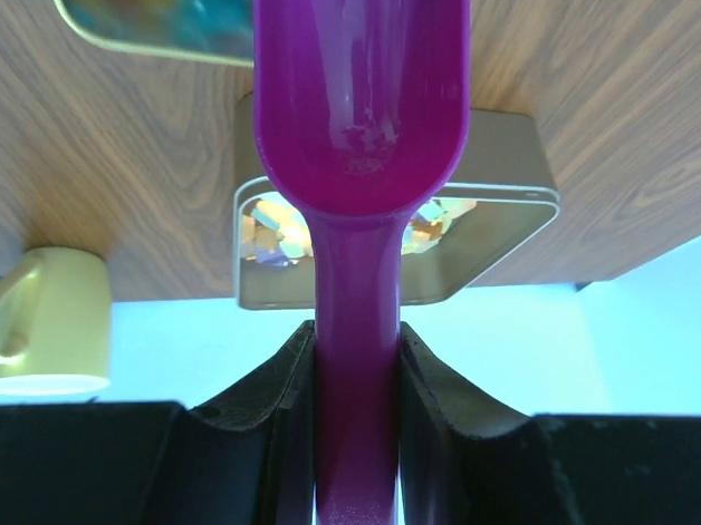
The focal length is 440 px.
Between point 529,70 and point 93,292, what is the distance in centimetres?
34.6

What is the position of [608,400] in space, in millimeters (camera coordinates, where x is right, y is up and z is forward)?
(367, -197, 606)

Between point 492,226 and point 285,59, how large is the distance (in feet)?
0.870

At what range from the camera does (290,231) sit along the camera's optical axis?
0.334 m

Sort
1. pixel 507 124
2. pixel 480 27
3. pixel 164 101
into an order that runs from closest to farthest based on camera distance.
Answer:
pixel 480 27
pixel 164 101
pixel 507 124

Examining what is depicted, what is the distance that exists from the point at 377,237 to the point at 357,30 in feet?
0.144

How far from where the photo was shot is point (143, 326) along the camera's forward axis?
516 millimetres

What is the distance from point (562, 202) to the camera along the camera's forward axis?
372 millimetres

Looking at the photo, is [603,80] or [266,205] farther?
[266,205]

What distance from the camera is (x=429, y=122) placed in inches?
3.71

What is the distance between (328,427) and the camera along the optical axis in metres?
0.108

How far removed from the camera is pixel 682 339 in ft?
1.646

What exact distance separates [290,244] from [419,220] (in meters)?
0.107

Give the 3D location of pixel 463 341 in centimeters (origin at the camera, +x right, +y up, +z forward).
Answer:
(15.5, -10.8, 59.4)

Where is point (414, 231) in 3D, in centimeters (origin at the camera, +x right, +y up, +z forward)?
(5.4, 2.6, 36.8)

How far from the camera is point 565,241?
1.486ft

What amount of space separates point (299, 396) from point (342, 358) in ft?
0.077

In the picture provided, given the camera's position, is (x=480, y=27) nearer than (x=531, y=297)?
Yes

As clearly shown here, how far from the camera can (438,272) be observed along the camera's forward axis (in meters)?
0.400

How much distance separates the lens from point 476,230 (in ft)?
1.159

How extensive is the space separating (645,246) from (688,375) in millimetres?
158

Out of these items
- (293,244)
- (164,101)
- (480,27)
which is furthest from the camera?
(293,244)

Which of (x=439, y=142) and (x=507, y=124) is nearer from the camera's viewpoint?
(x=439, y=142)
